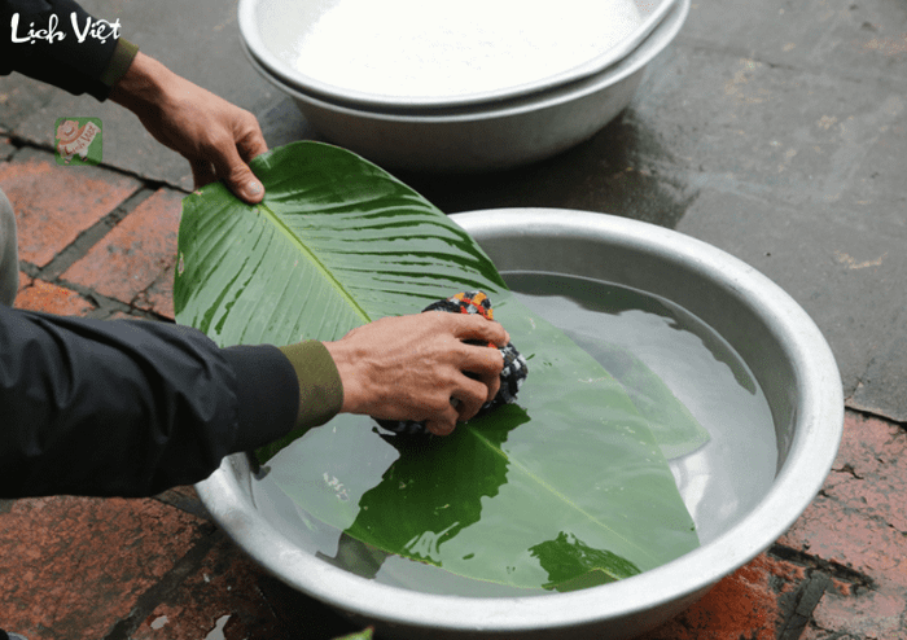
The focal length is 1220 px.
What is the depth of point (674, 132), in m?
1.819
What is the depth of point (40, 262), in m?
1.679
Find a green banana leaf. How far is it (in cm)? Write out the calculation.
Location: (493, 465)
Edges: (205, 189), (640, 570)
Apparent size = √((640 - 205)² + (570 - 189)²) = 578 px
Physical size ≈ 56.9 cm
Distance = focal length × physical size / apparent size = 1220 × 56.9 / 578 = 120.1 cm
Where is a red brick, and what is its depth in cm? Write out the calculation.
Location: (136, 255)
Edges: (105, 294), (182, 194)
Apparent size = √((182 - 105)² + (294 - 194)²) = 126 px
Physical size ≈ 17.2 cm
Distance = focal length × physical size / apparent size = 1220 × 17.2 / 126 = 166.5 cm
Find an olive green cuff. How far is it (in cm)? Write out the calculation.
Location: (315, 382)
Edges: (307, 341), (321, 424)
Apparent size = √((321 - 307)² + (424 - 341)²) = 84 px
Physical size ≈ 7.1 cm
Distance = focal length × physical size / apparent size = 1220 × 7.1 / 84 = 103.1 cm
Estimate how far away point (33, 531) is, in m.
1.324
